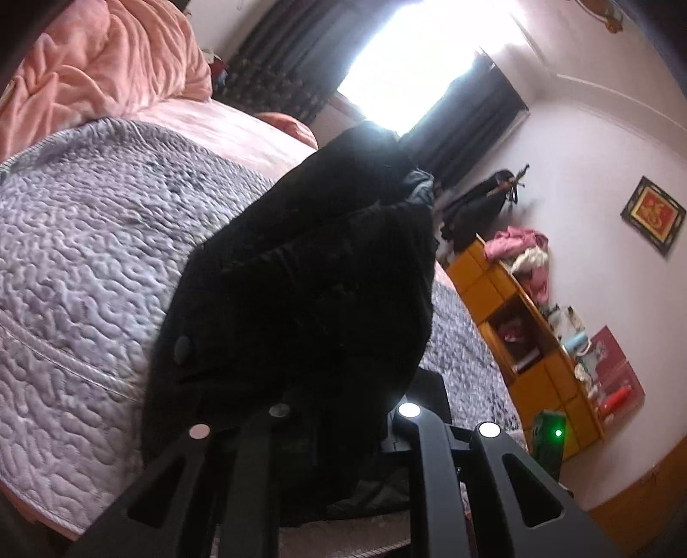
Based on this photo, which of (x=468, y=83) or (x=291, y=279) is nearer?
(x=291, y=279)

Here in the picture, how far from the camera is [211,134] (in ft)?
2.126

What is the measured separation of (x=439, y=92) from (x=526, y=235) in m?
2.035

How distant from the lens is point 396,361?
82 millimetres

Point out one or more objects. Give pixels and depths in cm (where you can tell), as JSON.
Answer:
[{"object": "pants", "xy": [309, 301], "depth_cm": 8.9}, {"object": "pink blanket", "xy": [107, 77]}]

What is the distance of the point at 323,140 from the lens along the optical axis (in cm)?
268.9

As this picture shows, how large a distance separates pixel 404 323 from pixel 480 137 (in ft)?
12.377

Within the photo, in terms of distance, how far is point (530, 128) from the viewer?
2302mm

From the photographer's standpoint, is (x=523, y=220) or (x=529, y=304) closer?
(x=529, y=304)

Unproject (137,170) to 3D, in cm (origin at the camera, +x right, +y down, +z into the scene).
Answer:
(-37.1, -22.0, 32.8)

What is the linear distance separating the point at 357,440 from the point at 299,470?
0.021 meters

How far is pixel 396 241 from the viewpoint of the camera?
8.3 cm

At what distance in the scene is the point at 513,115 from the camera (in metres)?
2.426

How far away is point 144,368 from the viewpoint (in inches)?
7.59

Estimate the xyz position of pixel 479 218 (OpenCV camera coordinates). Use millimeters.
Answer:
(1390, -751, 2372)

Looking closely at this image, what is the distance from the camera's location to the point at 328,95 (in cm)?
231.4

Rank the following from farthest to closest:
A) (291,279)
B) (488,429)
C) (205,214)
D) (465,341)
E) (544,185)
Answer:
(544,185)
(465,341)
(205,214)
(291,279)
(488,429)

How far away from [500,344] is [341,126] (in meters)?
2.774
